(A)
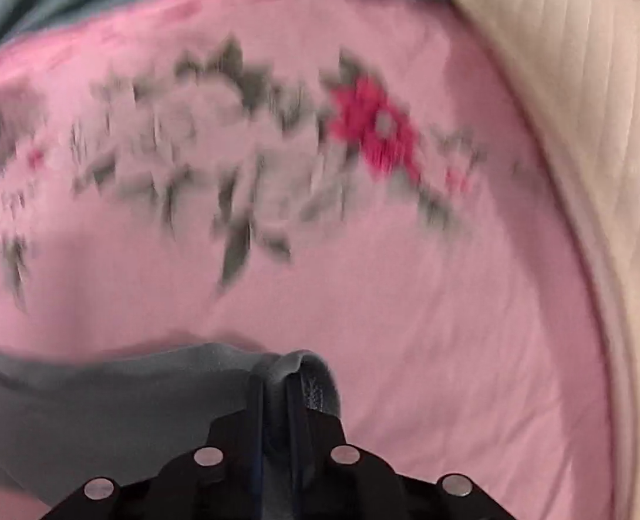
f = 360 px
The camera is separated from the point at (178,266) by 179 mm.
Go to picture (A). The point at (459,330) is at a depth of 177 mm.
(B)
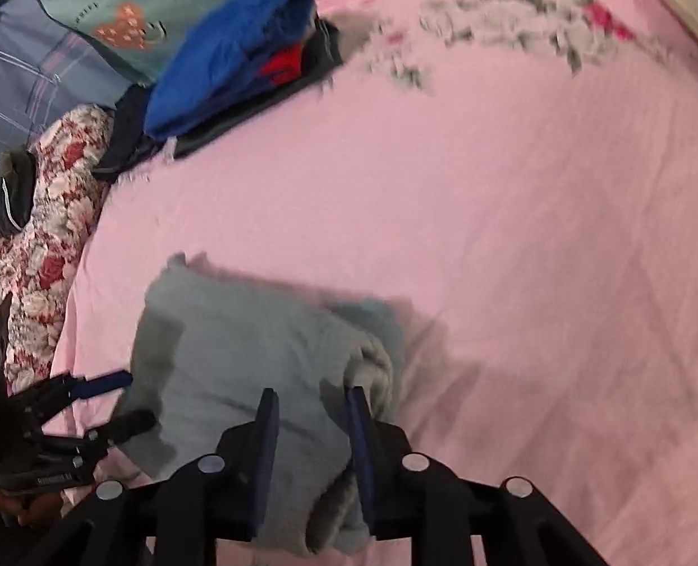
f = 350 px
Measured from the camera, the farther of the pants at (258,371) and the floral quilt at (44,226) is the floral quilt.
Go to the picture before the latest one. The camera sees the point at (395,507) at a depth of 58 mm.
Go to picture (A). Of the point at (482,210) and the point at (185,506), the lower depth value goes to the point at (185,506).
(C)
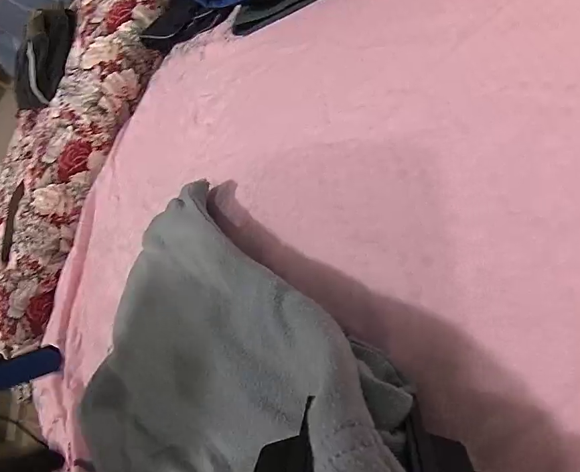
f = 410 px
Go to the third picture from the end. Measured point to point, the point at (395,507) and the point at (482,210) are 196 mm apart.
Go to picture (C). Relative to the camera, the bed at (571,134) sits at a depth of 123 mm.
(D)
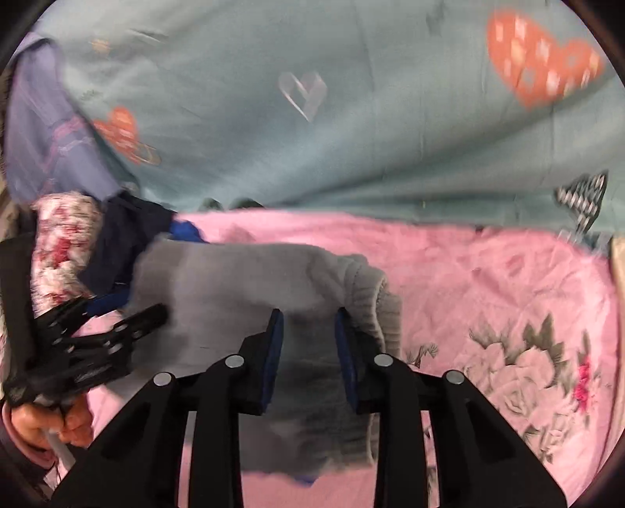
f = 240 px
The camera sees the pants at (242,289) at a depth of 142 mm.
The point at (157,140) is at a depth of 285 mm.
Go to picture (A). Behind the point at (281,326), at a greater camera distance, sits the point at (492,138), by 74 mm.
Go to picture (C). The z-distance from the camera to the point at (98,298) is 402 mm.
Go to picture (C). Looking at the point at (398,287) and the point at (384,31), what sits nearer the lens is the point at (398,287).
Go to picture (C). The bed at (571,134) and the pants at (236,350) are 159 mm apart.
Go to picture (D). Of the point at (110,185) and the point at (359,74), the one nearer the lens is the point at (359,74).
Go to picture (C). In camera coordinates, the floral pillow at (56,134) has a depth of 618 mm.
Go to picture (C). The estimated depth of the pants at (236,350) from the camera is 167 mm.
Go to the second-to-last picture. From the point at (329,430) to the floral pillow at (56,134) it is 708 mm.
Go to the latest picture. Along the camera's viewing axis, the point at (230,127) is 255 mm out.
